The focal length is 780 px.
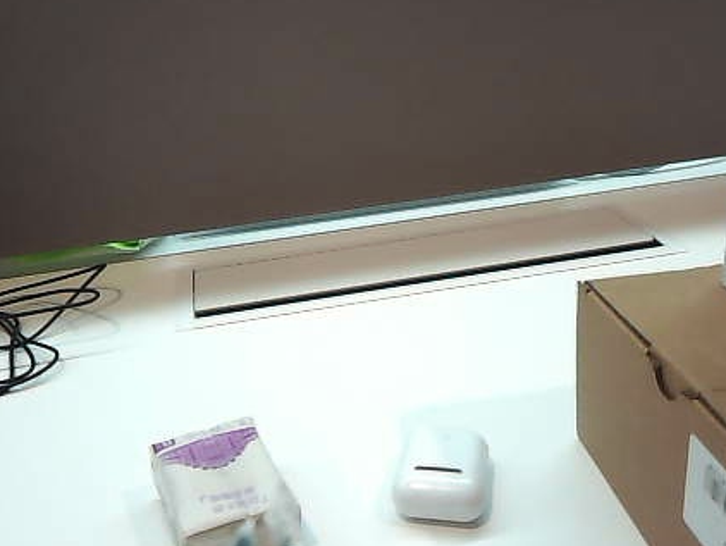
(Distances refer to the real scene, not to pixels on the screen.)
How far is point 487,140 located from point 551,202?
0.295 feet

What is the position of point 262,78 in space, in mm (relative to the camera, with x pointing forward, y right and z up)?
(621, -81, 156)

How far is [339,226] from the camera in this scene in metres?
0.70

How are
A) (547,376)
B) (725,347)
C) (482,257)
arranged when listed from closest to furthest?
(725,347), (547,376), (482,257)

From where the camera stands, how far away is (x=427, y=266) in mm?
615

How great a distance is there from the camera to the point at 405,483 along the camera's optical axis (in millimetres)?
353

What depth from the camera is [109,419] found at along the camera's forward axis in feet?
1.50

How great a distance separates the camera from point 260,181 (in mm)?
661

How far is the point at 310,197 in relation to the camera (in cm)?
67.5

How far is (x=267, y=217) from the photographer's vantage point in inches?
26.62

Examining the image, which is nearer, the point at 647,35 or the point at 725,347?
the point at 725,347

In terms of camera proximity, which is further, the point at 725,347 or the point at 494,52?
the point at 494,52

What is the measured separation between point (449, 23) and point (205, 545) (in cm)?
45.7

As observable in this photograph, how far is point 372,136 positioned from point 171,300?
0.22 meters

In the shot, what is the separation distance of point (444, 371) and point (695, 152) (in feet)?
1.30

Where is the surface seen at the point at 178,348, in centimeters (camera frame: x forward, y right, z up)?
(52.9, -12.6, -5.1)

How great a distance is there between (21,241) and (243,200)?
188mm

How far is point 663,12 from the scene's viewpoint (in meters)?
0.66

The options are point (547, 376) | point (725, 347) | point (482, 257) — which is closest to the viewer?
point (725, 347)

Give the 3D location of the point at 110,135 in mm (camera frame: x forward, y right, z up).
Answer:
(621, -203, 111)

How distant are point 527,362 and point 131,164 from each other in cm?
36.0

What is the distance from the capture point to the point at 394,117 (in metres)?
0.66
